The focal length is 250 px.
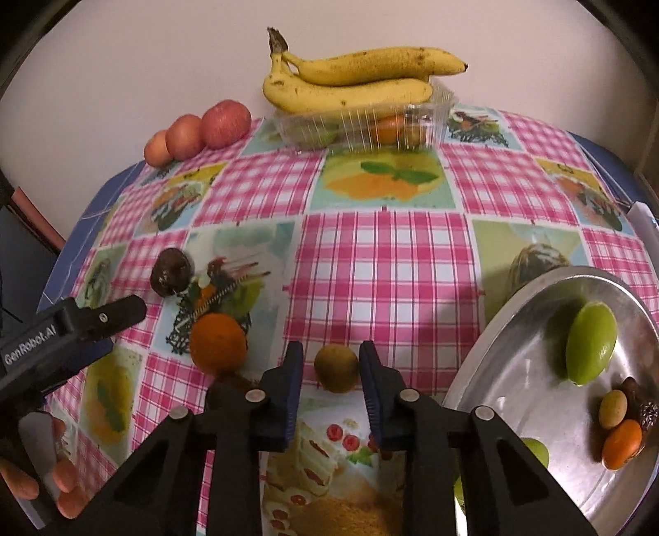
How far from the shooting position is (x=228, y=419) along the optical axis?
63mm

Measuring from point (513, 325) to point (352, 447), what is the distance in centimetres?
10.6

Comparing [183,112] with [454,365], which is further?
[183,112]

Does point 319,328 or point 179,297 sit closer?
point 319,328

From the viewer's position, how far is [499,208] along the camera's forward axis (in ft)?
0.52

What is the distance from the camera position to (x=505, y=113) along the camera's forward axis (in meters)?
0.24

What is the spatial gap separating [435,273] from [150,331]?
0.753 feet

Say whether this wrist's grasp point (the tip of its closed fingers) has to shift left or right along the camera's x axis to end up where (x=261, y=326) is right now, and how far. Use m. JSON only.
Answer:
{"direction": "left", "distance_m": 0.045}

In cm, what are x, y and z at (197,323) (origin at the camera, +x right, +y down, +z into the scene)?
(-7.7, 2.3, 13.4)

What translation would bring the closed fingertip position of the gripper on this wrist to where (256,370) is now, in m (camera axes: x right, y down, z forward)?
(-0.046, 0.018, 0.018)

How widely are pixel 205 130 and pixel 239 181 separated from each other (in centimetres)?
14.2

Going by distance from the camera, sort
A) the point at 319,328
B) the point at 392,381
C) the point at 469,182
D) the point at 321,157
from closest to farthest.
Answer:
the point at 392,381 → the point at 319,328 → the point at 469,182 → the point at 321,157

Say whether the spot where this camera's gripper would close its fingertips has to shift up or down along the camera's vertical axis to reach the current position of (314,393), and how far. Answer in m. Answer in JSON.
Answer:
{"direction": "down", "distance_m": 0.026}

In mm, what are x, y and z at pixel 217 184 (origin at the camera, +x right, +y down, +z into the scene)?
(-126, -113, 252)

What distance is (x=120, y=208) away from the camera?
31.4 cm

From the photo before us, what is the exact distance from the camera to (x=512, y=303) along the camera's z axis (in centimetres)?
10.2

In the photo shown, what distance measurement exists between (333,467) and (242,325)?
108 mm

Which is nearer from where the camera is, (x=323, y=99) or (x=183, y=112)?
(x=323, y=99)

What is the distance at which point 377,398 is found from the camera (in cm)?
8.0

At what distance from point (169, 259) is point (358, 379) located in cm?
16.6

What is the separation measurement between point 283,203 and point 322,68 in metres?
0.15

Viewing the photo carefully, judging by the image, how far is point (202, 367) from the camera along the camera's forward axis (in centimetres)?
13.0

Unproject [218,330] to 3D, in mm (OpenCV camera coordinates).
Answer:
(-62, 27, 132)

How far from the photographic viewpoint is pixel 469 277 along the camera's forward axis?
142 millimetres

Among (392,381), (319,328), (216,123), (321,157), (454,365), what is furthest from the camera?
(216,123)

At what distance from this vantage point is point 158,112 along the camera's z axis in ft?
1.07

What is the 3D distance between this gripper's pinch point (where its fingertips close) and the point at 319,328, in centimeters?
2.5
